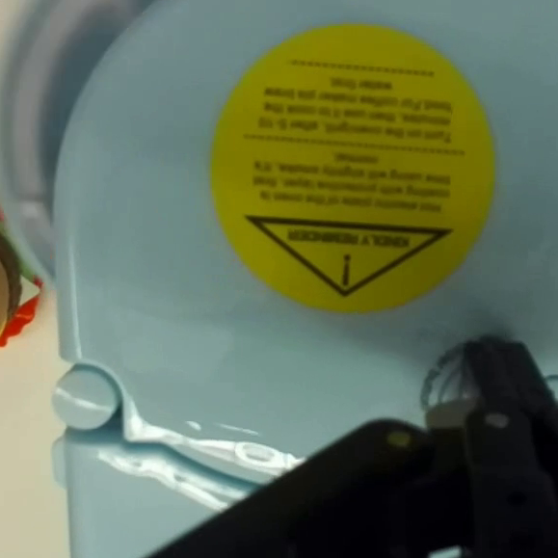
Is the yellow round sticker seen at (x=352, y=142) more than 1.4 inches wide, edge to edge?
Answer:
yes
